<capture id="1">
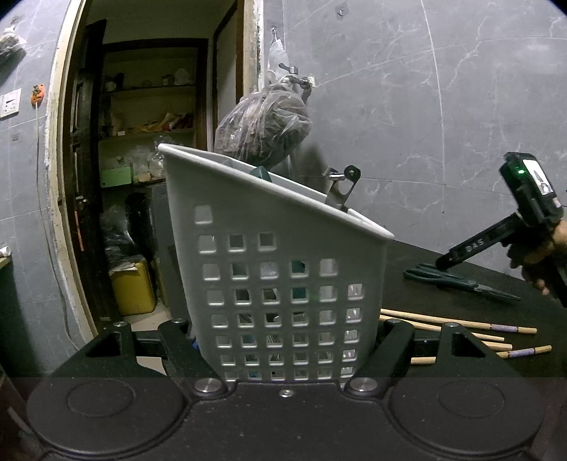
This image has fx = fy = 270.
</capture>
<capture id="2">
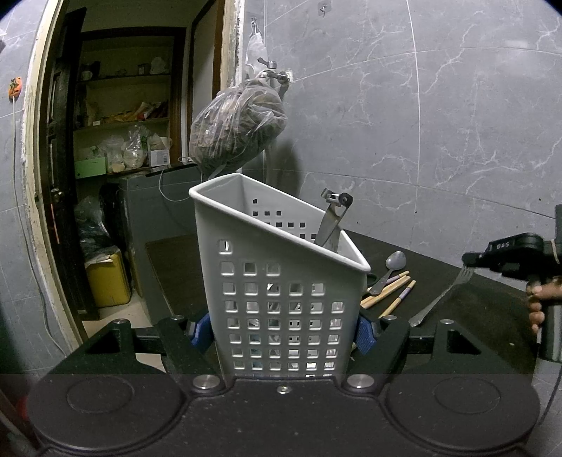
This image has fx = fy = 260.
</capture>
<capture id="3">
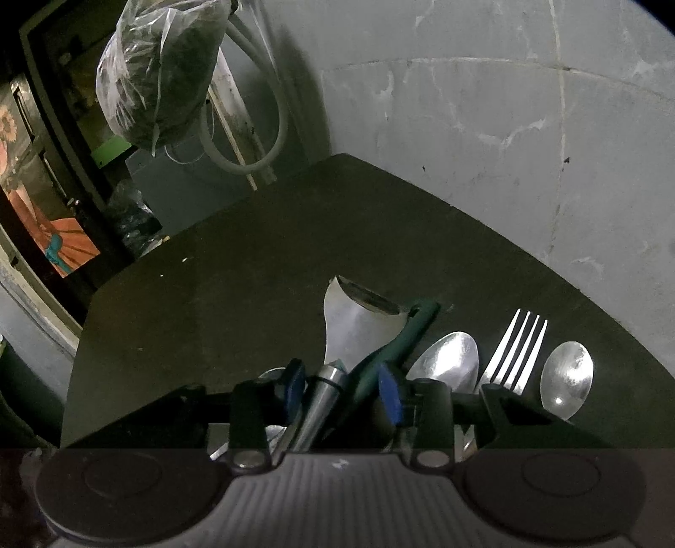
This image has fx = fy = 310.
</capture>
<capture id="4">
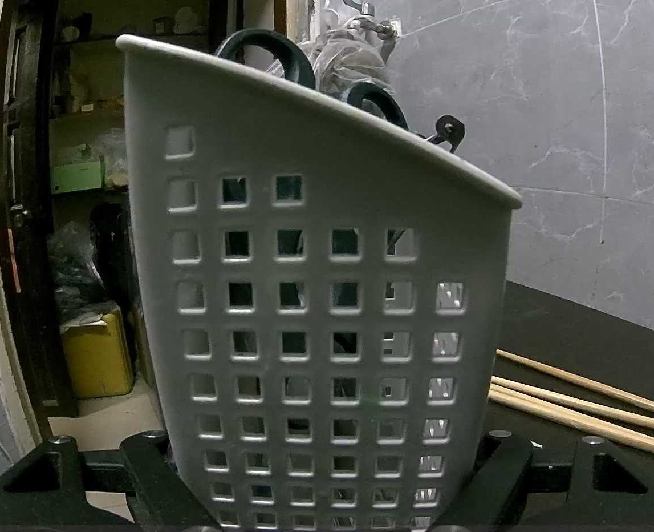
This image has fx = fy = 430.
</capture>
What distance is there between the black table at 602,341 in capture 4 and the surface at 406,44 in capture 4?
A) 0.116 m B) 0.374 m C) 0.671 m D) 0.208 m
C

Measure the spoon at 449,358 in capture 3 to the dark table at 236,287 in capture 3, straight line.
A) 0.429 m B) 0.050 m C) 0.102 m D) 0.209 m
D

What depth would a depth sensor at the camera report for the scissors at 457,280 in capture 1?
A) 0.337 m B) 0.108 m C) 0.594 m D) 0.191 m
A

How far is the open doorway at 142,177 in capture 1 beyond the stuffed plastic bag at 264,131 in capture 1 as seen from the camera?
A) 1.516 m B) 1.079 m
B

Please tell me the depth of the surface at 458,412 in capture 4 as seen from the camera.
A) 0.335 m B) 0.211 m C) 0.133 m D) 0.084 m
D

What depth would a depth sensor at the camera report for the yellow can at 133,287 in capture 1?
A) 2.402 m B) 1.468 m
B

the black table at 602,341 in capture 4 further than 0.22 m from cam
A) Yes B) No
A

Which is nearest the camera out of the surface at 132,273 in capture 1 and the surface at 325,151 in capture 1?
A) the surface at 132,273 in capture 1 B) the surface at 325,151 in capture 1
B

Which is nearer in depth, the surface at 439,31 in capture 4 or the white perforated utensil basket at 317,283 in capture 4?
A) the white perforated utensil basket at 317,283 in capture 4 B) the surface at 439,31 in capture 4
A

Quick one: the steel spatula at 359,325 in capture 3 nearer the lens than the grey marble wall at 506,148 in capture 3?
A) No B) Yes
B

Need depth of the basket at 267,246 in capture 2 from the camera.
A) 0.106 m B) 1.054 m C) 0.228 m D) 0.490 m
A

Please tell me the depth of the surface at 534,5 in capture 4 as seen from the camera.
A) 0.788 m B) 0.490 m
B

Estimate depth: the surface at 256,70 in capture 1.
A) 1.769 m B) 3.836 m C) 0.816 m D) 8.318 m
C

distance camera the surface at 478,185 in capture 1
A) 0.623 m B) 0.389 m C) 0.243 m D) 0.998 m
B

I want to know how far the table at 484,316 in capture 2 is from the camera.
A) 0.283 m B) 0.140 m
A

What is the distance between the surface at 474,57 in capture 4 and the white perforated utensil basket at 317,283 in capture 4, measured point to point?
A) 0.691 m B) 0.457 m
A

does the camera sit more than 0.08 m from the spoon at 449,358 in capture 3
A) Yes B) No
A

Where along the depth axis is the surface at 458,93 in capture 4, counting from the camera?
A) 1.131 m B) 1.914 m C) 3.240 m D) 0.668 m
D

